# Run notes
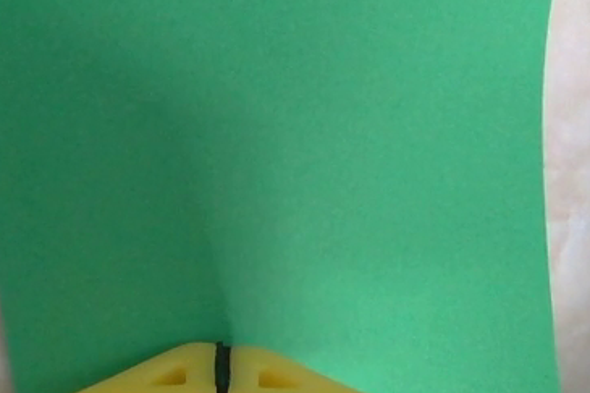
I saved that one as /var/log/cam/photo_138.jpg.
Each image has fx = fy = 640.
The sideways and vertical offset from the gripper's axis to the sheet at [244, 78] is 0.3 centimetres to the right and 4.3 centimetres up.
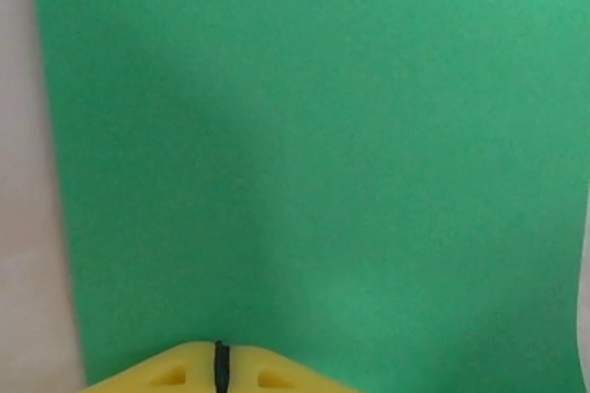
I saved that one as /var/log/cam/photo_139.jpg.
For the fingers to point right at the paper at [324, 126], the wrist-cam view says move up.
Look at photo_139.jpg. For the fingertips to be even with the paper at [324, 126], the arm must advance 1.6 centimetres.
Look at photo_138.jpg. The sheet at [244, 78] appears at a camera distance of 8.5 centimetres.
